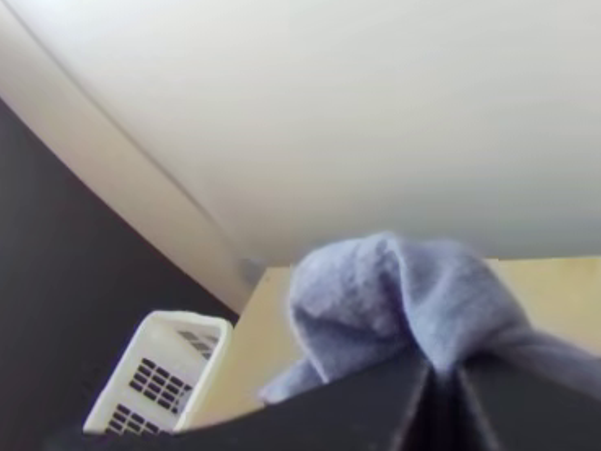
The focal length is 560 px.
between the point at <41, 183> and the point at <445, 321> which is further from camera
The point at <41, 183>.
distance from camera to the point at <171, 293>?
1.89 metres.
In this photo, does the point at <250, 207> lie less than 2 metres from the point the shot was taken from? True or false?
True.
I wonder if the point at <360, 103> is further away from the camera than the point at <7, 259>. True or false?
False.
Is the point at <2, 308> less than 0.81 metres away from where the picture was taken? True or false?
False.
